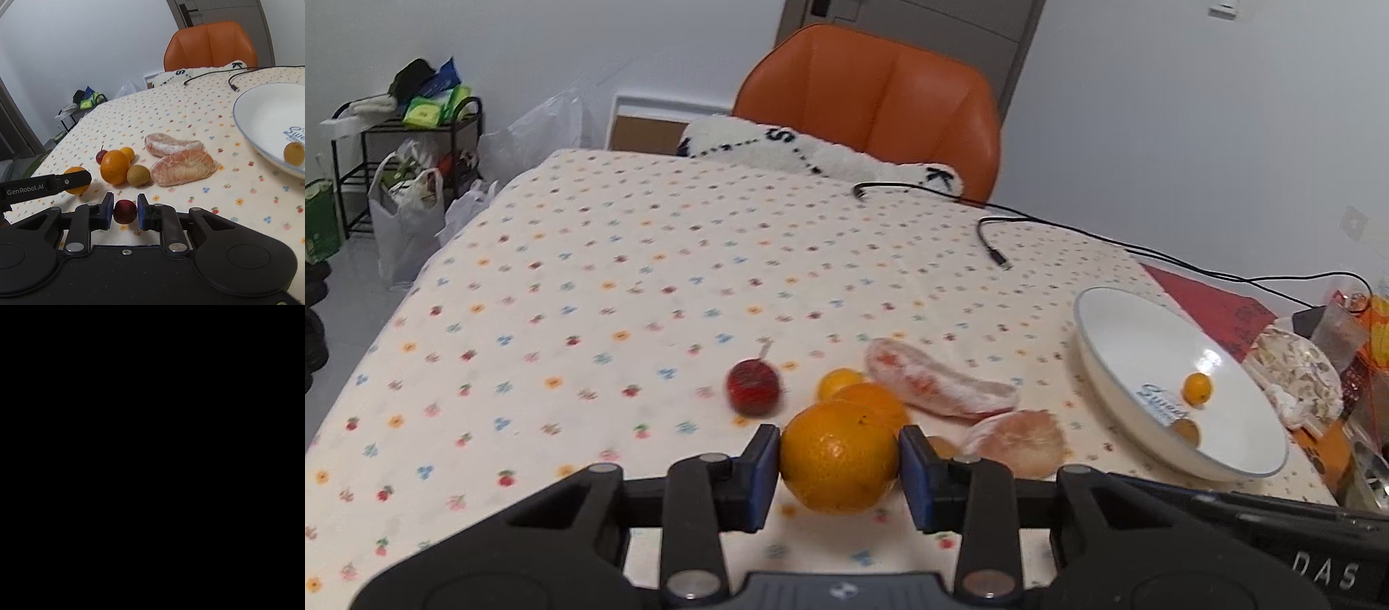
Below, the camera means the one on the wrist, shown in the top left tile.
Input: What is the distance between the camera and the brownish round fruit at [138, 175]?
A: 0.603 meters B: 0.417 meters C: 0.199 meters D: 0.288 meters
Output: C
Input: What depth would a depth sensor at the camera report for the small dark red fruit at [124, 212]?
A: 0.067 meters B: 0.124 meters
Output: B
Input: What width must the gripper clear to close on the brownish round fruit at [138, 175]?
A: 0.027 meters B: 0.056 meters C: 0.115 meters
Output: A
